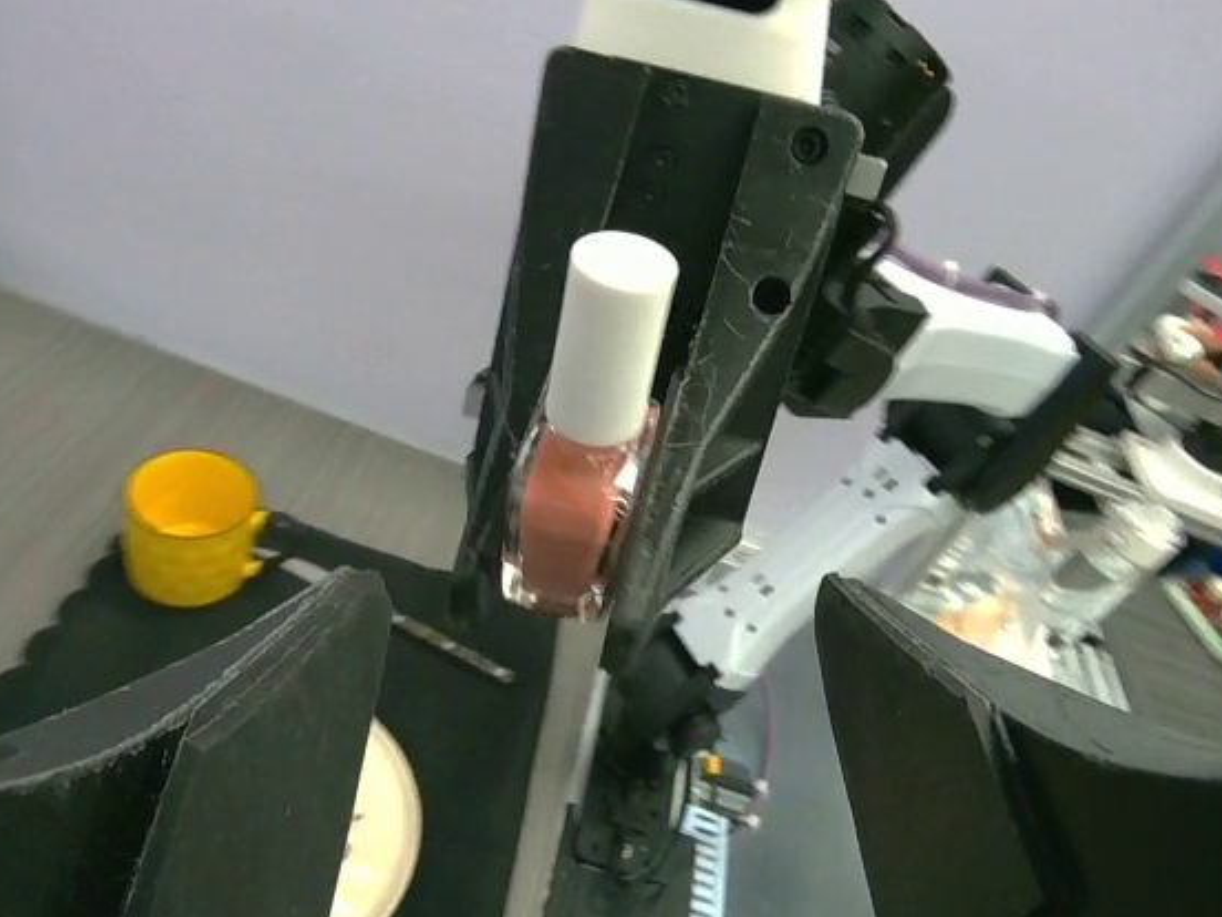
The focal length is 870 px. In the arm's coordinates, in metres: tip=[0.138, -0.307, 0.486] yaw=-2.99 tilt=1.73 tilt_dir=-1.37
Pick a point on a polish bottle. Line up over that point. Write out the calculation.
Polish bottle: at (581, 464)
Spot straight below the gripper: (600, 587)
Gap right in the image ≈ -0.010 m
Gap up in the image ≈ 0.010 m
Image right, in the arm's axes = (cos(yaw), sin(yaw)) = (cos(-2.99), sin(-2.99)) = (-0.989, -0.151)
Image up, in the arm's axes = (-sin(yaw), cos(yaw)) = (0.151, -0.989)
Move = gap right × image right + gap up × image up = -0.010 × (-0.989, -0.151) + 0.010 × (0.151, -0.989) = (0.011, -0.008) m
Goal = tip + move = (0.138, -0.307) + (0.011, -0.008) = (0.149, -0.315) m
Length of the move = √(0.011² + (-0.008)²) = 0.014 m
Lined up to begin with (within 0.02 m)? 0.014 < 0.02, so yes
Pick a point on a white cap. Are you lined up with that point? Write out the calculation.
White cap: at (620, 286)
Spot straight below the gripper: (600, 587)
Gap right in the image ≈ -0.014 m, ignoring height (the point only appears right of the landing spot because of the viewpoint)
Gap up in the image ≈ 0.009 m
Image right, in the arm's axes = (cos(yaw), sin(yaw)) = (cos(-2.99), sin(-2.99)) = (-0.989, -0.151)
Image up, in the arm's axes = (-sin(yaw), cos(yaw)) = (0.151, -0.989)
Move = gap right × image right + gap up × image up = -0.014 × (-0.989, -0.151) + 0.009 × (0.151, -0.989) = (0.015, -0.007) m
Goal = tip + move = (0.138, -0.307) + (0.015, -0.007) = (0.153, -0.314) m
Length of the move = √(0.015² + (-0.007)²) = 0.017 m
Lined up (within 0.02 m)? 0.017 < 0.02, so yes
